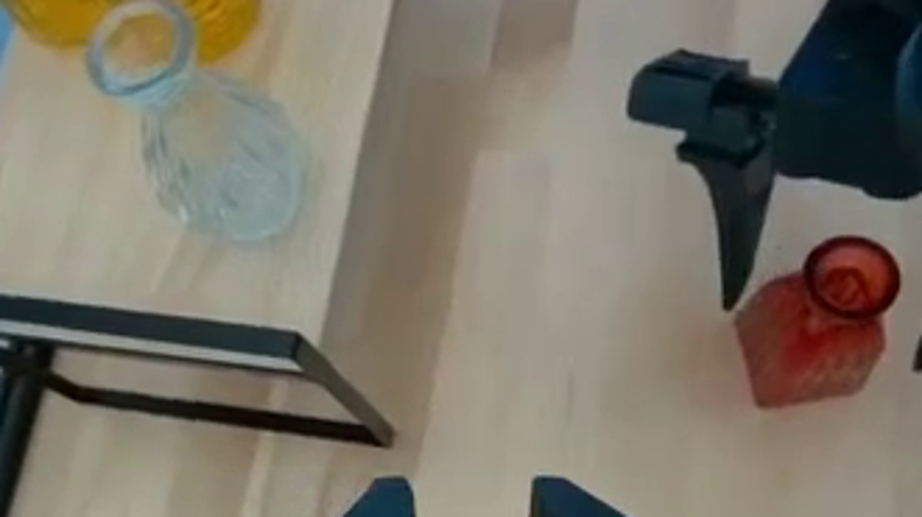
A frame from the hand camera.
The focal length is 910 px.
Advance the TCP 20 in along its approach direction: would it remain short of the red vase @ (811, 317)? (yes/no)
No.
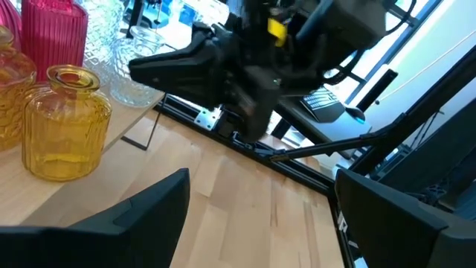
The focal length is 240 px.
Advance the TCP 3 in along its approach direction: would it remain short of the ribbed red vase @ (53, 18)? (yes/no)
Yes.
